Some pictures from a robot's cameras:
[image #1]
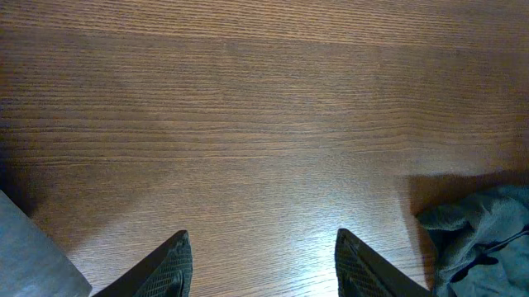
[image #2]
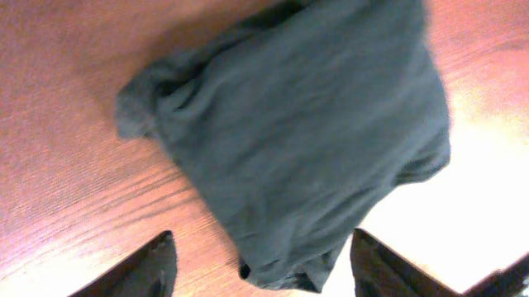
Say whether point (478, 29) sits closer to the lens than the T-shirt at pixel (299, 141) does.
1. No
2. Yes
1
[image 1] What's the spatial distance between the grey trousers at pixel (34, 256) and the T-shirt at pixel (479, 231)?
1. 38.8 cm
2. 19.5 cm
1
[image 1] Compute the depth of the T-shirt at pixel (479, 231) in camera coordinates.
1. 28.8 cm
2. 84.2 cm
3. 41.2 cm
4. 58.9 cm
1
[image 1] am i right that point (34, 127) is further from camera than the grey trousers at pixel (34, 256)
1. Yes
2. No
1
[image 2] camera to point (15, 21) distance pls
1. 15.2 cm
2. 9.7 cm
1
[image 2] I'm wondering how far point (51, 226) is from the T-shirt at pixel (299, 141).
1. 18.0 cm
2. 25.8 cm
1
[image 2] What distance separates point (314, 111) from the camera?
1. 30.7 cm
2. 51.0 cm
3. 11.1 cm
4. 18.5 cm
4
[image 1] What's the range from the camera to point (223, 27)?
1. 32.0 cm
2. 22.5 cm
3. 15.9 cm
2
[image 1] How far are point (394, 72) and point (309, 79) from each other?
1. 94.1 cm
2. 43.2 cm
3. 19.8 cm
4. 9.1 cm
4
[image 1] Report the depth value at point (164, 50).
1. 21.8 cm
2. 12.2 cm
1
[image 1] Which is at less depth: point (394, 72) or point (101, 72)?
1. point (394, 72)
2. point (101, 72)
2
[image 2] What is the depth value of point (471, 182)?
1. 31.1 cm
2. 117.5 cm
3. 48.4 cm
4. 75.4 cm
1
